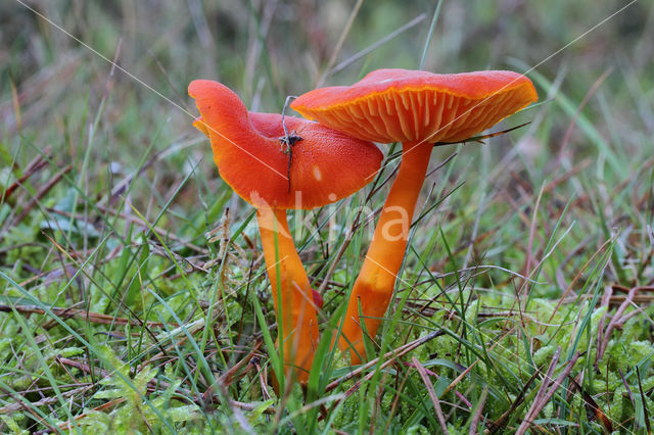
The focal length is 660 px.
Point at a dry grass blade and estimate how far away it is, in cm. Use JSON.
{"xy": [385, 356], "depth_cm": 12.1}
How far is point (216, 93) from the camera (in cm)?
11.8
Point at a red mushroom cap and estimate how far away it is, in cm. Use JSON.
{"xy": [418, 104], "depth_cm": 11.6}
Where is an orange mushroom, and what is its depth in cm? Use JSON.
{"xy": [282, 192], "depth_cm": 12.1}
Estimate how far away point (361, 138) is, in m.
0.131
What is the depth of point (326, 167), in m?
0.122
